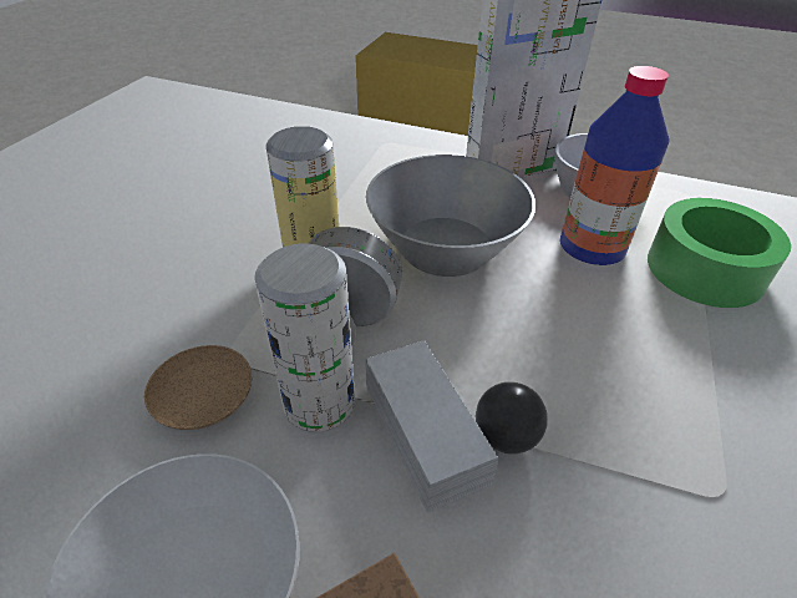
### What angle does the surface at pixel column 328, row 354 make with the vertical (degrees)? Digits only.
0

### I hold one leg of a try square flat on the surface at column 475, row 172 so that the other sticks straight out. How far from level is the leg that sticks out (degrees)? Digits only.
26

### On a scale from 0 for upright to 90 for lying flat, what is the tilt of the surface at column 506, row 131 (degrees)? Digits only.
0

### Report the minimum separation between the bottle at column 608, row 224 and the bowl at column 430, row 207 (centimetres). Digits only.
4

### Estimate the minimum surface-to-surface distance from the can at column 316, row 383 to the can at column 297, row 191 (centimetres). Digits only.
11

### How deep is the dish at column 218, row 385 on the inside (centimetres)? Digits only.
1

